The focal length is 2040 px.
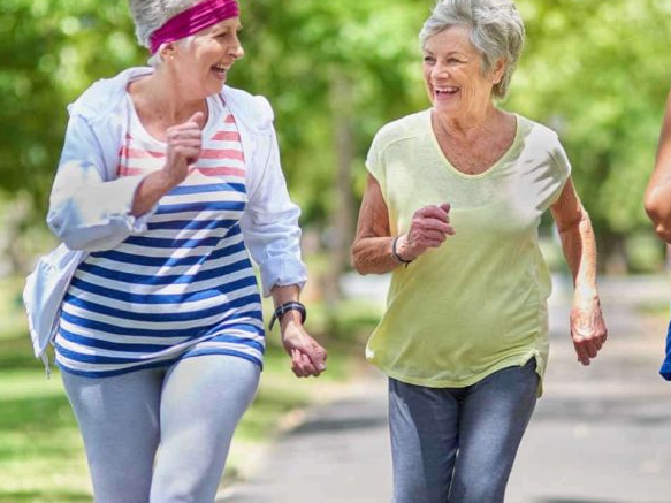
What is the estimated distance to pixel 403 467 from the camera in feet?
17.6

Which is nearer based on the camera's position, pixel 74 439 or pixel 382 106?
pixel 74 439

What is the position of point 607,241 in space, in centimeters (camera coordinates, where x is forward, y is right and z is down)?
(7880, 1048, -40)

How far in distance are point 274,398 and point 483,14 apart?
14268 mm

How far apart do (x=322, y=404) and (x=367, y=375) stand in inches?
221

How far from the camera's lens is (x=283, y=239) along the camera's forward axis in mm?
5231

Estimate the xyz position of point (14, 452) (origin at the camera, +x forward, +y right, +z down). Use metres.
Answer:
(13.53, -2.13, 1.33)

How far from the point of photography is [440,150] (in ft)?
17.6

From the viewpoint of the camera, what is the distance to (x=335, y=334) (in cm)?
3120

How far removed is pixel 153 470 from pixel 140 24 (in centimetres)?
111

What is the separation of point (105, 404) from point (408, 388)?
2.72 feet

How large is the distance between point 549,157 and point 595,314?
0.43 m

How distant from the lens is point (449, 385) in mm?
5323

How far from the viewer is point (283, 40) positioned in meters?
22.2

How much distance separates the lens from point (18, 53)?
22.8 metres

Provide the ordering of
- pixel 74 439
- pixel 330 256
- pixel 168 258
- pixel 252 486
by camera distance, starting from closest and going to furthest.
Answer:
pixel 168 258 < pixel 252 486 < pixel 74 439 < pixel 330 256

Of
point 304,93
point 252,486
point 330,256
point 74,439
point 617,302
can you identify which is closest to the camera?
point 252,486

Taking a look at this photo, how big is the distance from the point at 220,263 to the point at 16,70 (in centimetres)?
1842

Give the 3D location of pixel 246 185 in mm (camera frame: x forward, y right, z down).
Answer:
(5124, -222, -165)

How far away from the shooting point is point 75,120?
505 centimetres

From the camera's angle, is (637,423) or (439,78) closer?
(439,78)

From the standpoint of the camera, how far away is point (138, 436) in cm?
505
